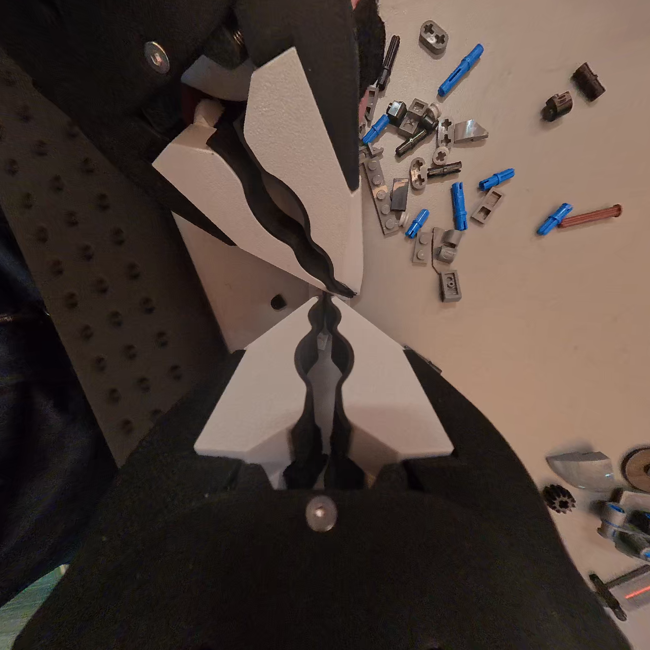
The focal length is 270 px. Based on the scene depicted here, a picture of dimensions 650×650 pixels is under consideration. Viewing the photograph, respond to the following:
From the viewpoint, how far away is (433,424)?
7.0 centimetres

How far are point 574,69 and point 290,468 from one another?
0.258 meters

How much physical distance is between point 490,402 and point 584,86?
0.520 feet

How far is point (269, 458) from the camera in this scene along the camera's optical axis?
67 millimetres

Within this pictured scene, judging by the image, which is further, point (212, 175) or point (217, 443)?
point (212, 175)

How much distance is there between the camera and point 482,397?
15.3 centimetres

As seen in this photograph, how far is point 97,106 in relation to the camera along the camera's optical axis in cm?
8.0

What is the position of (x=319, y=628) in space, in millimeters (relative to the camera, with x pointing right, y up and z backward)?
(-1, -42, -38)

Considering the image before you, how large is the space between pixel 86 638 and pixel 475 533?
59mm

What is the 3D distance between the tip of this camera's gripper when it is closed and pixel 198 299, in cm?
8.1

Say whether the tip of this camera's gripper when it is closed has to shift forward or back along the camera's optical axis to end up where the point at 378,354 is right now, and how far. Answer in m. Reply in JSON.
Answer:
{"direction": "back", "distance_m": 0.059}

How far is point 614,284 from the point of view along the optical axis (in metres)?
0.135

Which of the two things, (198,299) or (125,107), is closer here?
(125,107)

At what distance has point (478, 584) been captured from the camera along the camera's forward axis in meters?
0.042

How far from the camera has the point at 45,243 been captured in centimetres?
16.7

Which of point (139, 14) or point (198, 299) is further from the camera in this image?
point (198, 299)

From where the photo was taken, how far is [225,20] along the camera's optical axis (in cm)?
6.6

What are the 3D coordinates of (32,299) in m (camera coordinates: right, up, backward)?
(-0.209, 0.018, -0.195)

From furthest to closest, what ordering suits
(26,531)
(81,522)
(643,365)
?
(81,522), (26,531), (643,365)

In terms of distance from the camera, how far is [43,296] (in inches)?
6.76

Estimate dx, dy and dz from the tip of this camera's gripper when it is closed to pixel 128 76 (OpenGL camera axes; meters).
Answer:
(-0.053, 0.051, 0.080)

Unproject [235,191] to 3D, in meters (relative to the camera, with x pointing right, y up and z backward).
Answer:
(-0.033, 0.049, -0.100)

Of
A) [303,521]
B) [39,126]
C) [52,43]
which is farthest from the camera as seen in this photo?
[39,126]

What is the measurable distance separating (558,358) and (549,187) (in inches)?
3.44

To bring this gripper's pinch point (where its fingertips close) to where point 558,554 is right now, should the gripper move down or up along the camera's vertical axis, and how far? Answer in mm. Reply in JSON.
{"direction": "down", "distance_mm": 55}

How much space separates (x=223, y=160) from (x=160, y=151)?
0.072 ft

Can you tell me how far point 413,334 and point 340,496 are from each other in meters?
0.117
